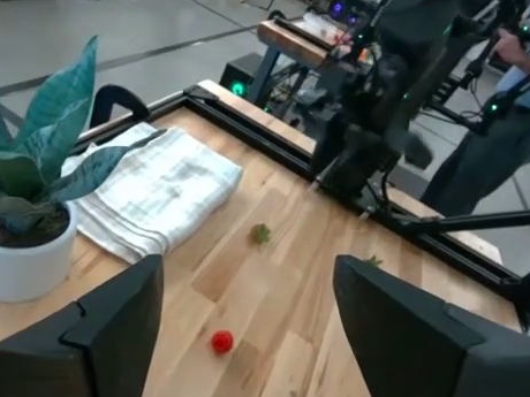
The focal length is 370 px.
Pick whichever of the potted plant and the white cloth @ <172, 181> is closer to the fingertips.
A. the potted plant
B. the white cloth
A
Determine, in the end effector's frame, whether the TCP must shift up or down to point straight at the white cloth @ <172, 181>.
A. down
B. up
A
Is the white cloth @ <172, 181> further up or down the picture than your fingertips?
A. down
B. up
B
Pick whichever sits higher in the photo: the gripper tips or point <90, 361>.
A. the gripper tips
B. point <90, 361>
A
